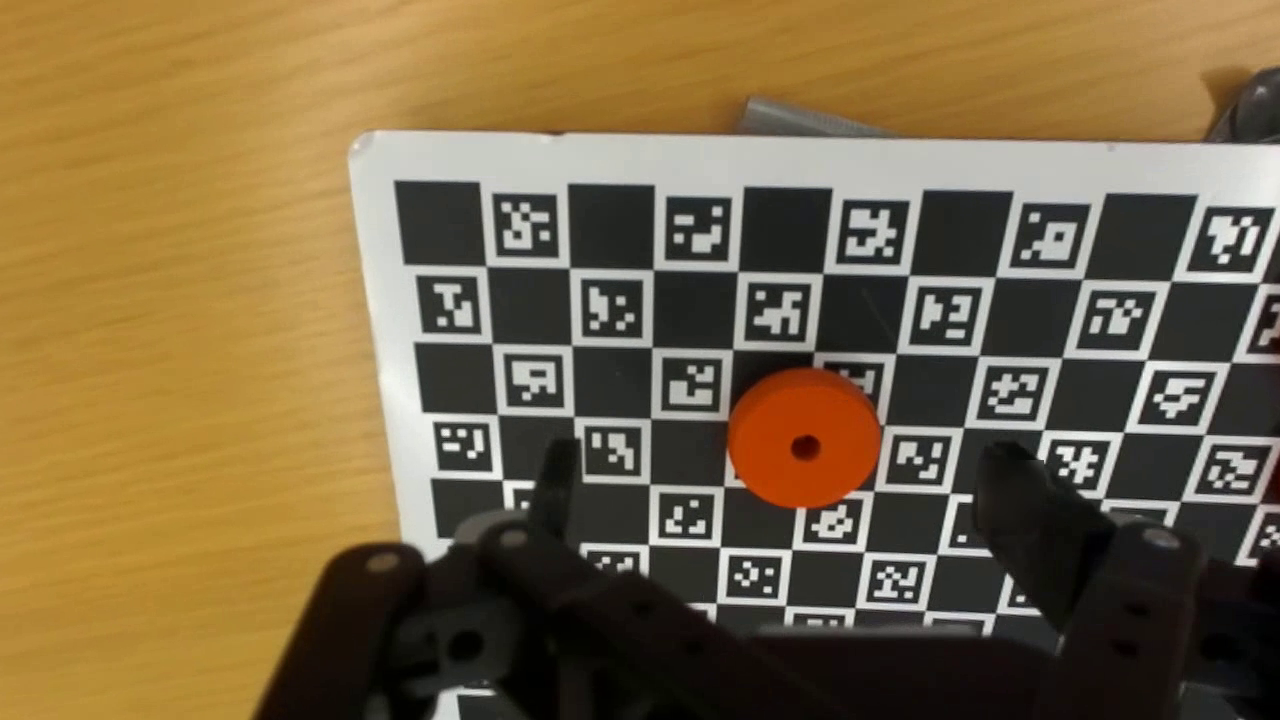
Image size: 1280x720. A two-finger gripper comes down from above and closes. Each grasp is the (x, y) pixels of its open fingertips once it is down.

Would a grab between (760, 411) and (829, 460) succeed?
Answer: No

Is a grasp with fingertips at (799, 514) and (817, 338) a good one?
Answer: Yes

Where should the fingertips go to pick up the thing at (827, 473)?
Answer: [[690, 462], [915, 397]]

